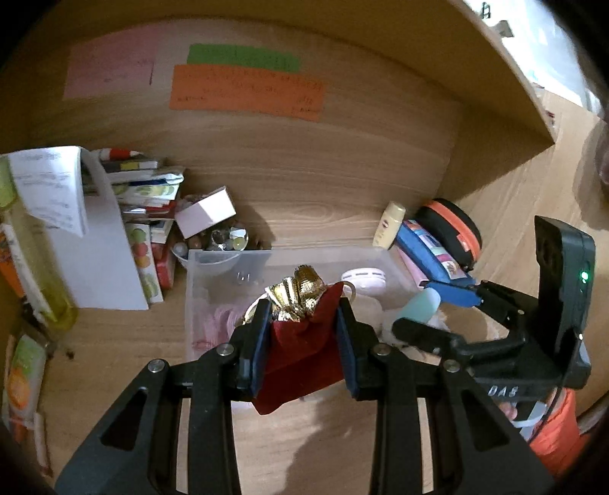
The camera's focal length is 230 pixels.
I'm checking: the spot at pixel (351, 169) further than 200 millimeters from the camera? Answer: Yep
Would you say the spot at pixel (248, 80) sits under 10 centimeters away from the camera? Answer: Nope
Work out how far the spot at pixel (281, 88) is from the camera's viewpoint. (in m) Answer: Roughly 0.255 meters.
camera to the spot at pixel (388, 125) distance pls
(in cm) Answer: 33.3 centimeters from the camera.
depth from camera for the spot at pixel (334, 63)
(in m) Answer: 0.249 meters.
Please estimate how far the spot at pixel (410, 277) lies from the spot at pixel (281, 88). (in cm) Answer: Roughly 37.7 centimeters in a straight line.
